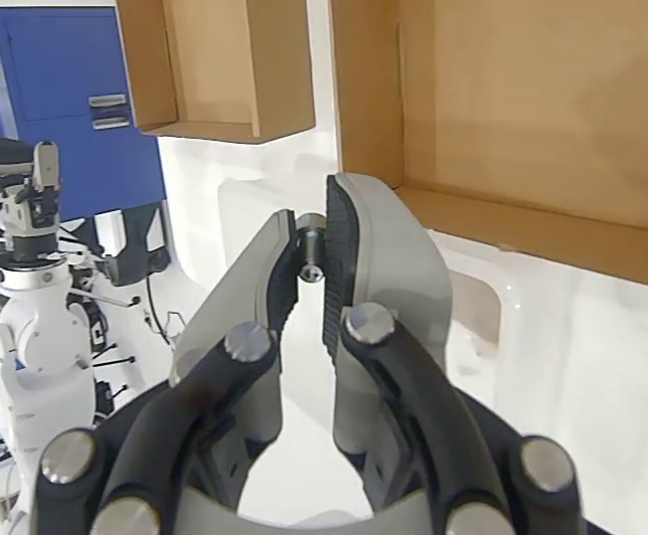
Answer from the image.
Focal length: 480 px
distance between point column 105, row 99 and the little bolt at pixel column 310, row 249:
154.9 centimetres
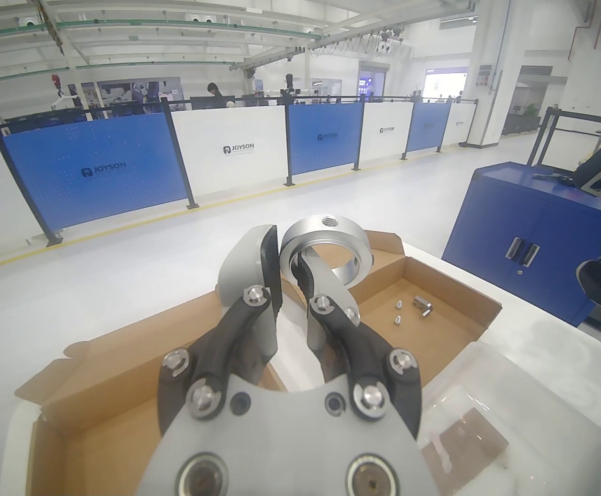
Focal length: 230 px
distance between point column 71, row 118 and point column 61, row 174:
56.6 centimetres
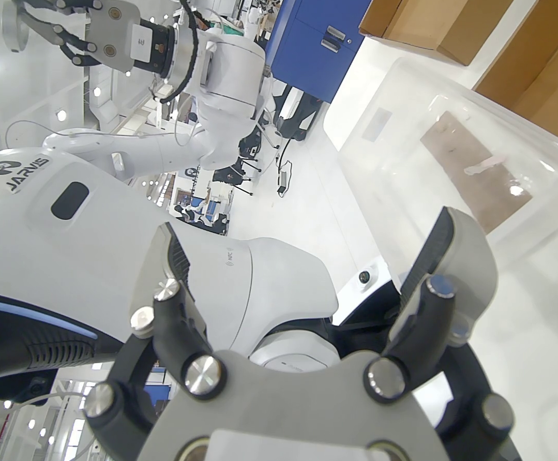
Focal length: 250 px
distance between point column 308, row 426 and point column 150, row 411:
4.9 centimetres
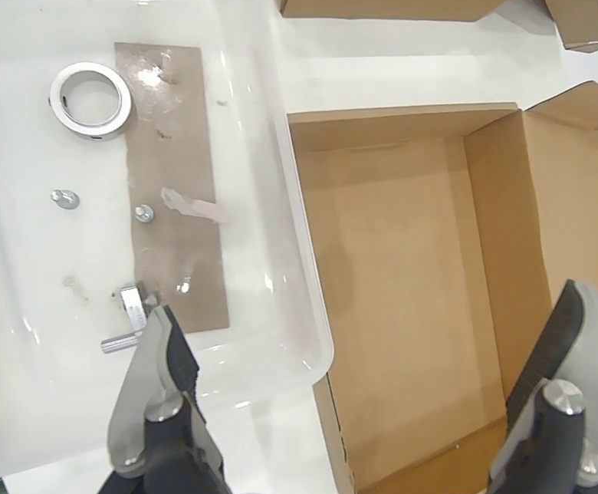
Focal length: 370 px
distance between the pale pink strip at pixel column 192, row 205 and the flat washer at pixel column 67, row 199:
8.2 centimetres
